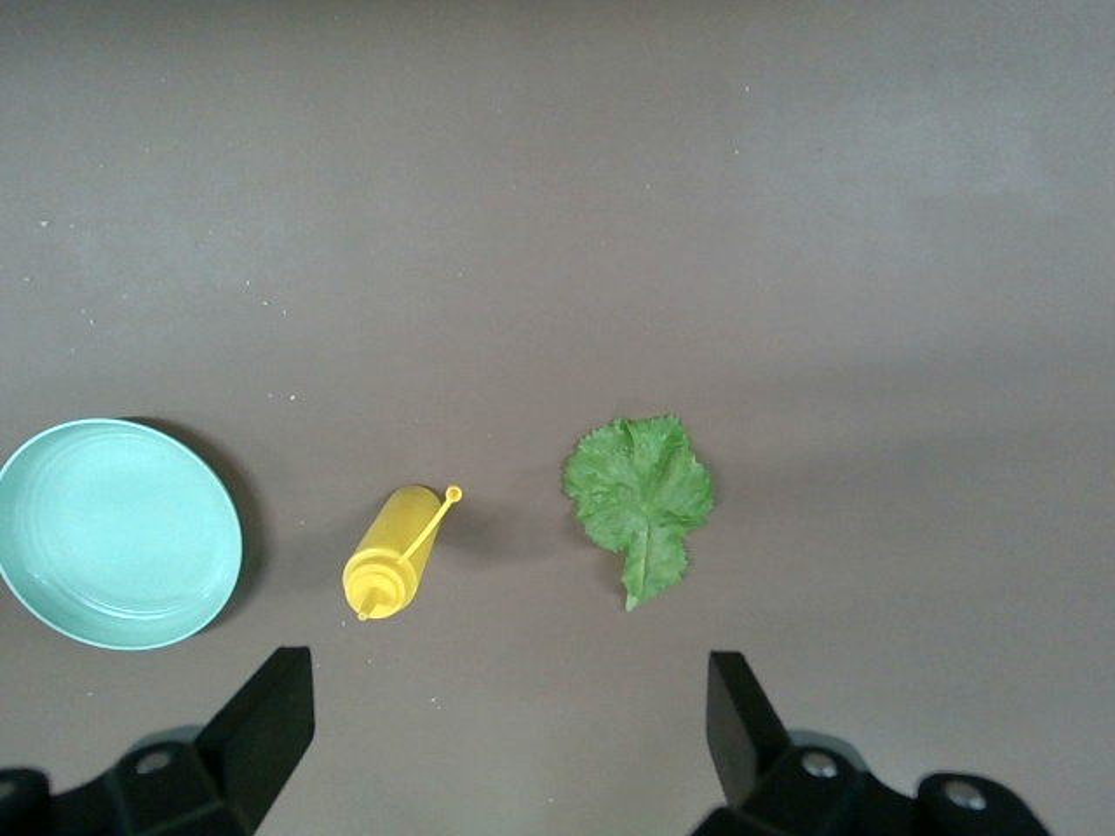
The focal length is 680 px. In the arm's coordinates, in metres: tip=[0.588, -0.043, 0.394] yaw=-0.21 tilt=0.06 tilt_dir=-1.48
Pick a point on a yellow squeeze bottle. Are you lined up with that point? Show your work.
Yellow squeeze bottle: at (398, 554)
Spot straight below the gripper: (534, 408)
Gap right in the picture ≈ -0.087 m
Gap up in the picture ≈ -0.071 m
Picture right, in the arm's axes = (cos(yaw), sin(yaw)) = (cos(-0.21), sin(-0.21)) = (0.978, -0.208)
Picture up, in the arm's axes = (-sin(yaw), cos(yaw)) = (0.208, 0.978)
Move = gap right · picture right + gap up · picture up = -0.087 · (0.978, -0.208) + (-0.071) · (0.208, 0.978) = (-0.100, -0.051) m
Target = tip + move = (0.588, -0.043) + (-0.100, -0.051) = (0.488, -0.094) m
Length of the move = √((-0.100)² + (-0.051)²) = 0.112 m
Lined up (within 0.02 m)? 0.112 ≥ 0.02, so no
